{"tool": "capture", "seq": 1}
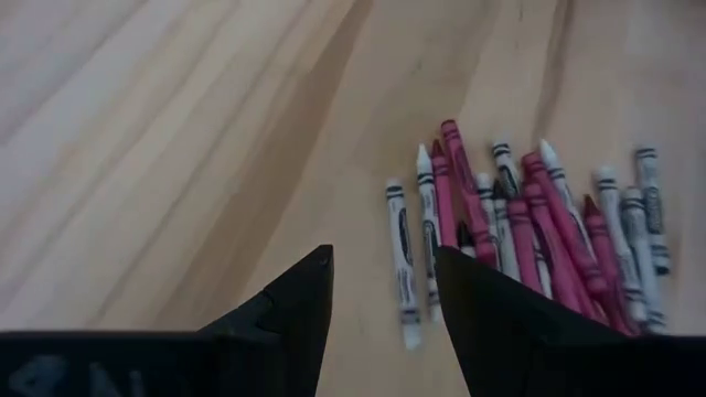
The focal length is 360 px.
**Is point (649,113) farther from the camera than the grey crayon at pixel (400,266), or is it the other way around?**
point (649,113)

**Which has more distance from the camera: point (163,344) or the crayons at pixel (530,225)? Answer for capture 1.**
the crayons at pixel (530,225)

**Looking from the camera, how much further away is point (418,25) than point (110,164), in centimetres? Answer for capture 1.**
5.6 centimeters

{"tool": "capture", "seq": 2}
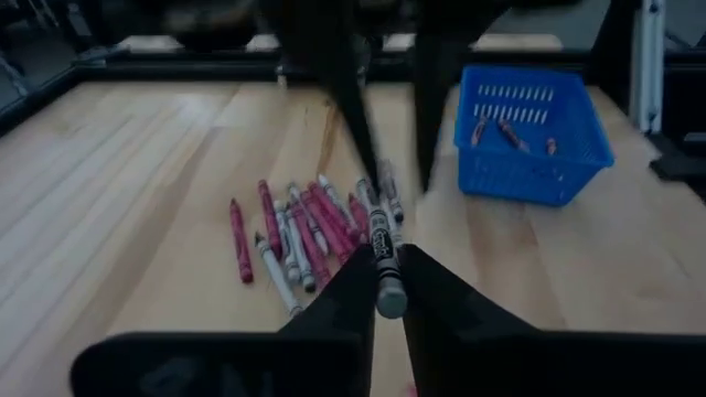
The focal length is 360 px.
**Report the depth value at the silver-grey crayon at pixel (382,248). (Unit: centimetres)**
10.2 centimeters

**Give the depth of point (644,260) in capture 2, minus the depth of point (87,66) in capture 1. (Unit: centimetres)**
5.8 centimeters

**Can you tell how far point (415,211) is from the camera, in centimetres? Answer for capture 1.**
18.6 centimeters

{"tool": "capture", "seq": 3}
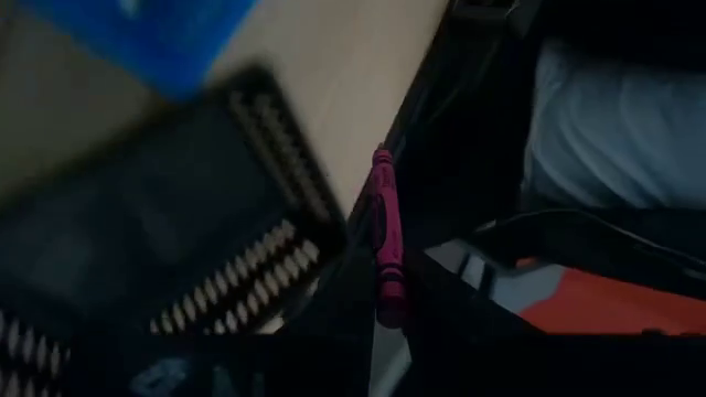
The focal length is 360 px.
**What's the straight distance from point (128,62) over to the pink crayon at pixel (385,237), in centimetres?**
9.5 centimeters

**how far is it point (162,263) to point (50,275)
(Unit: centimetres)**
4.7 centimeters

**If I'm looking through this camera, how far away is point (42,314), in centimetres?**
16.8 centimeters

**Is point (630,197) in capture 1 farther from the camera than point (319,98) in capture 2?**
no

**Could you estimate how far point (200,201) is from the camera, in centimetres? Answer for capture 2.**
32.1 centimeters

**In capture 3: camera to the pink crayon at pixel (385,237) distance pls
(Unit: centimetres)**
10.0 centimeters

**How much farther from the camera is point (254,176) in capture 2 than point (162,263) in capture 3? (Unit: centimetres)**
15.0 centimeters

